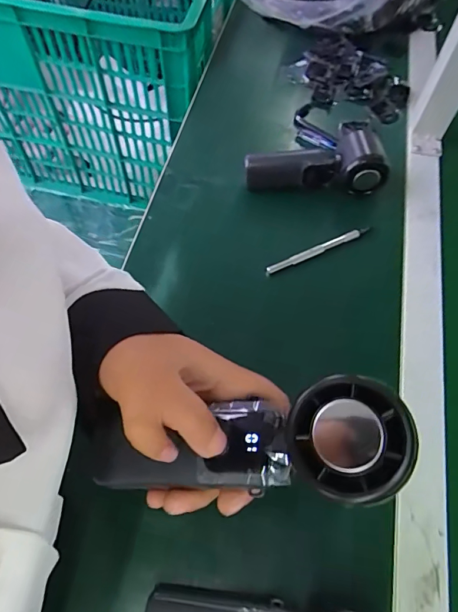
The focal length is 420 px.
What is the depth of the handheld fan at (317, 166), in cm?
50.8
